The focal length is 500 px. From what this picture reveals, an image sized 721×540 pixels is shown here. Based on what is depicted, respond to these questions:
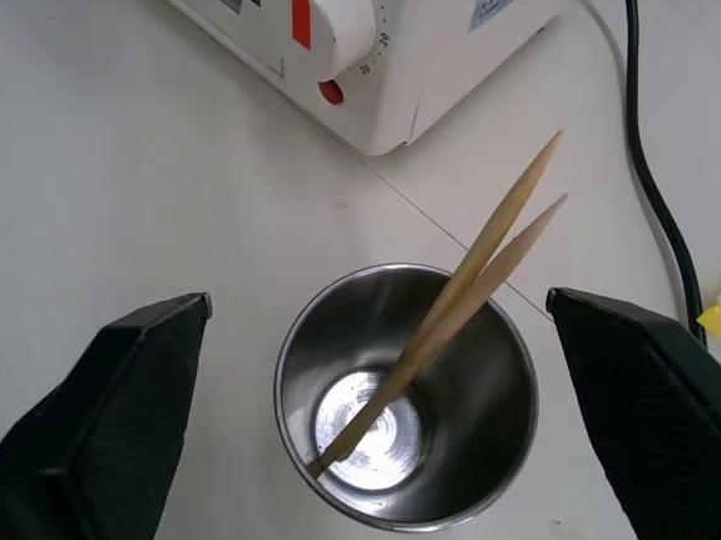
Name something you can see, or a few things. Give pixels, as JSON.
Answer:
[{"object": "cup", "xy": [404, 397]}]

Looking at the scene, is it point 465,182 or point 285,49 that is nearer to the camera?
point 285,49

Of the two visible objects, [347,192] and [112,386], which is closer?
[112,386]

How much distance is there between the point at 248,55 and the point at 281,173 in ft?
0.183

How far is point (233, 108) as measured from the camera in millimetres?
261

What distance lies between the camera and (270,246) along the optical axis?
23.0 cm

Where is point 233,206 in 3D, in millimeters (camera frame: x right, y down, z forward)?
(-61, -31, 237)

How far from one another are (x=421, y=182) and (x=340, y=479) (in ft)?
0.475

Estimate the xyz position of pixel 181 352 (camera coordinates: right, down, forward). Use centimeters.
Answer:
(-3.1, 1.4, 8.6)

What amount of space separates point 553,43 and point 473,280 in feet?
0.771

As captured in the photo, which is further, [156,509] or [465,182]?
[465,182]

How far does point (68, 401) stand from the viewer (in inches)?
2.39

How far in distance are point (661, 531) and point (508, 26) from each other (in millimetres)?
211

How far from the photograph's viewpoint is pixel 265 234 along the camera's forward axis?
0.763 feet

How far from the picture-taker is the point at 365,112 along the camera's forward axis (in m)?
0.192

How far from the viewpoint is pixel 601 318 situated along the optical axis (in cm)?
8.3

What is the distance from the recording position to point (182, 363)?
86 millimetres

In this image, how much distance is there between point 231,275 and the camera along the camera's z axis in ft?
0.729
